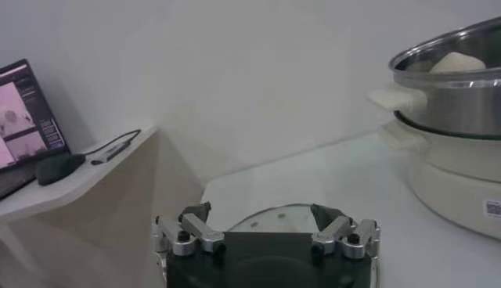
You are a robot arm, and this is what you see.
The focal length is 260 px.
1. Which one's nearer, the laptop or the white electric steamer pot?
The white electric steamer pot
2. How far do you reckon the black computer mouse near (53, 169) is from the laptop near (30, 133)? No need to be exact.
278 mm
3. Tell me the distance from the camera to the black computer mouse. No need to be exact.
507 mm
